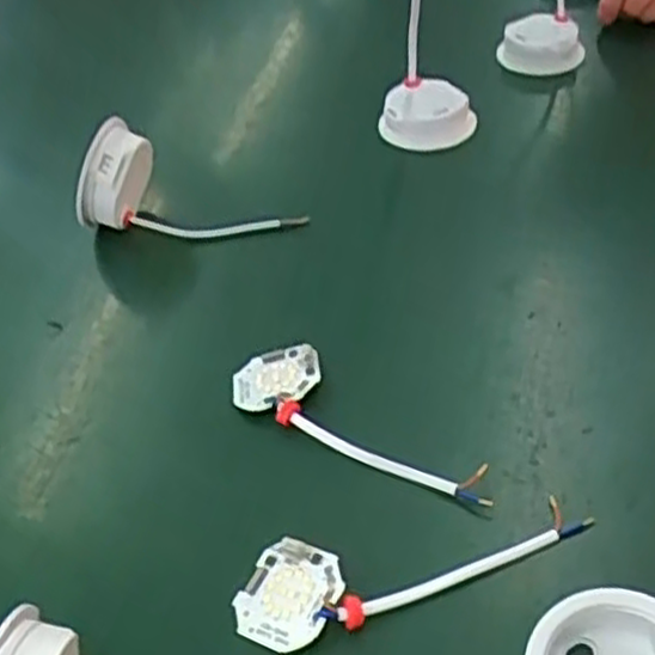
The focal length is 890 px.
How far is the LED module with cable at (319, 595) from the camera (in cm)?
40.2
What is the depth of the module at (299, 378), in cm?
46.3
